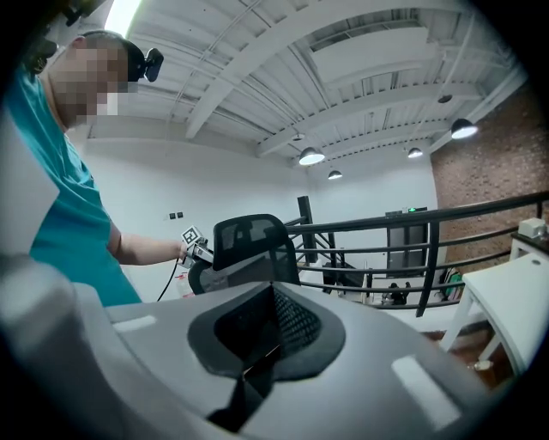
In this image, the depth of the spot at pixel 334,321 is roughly 0.05m.
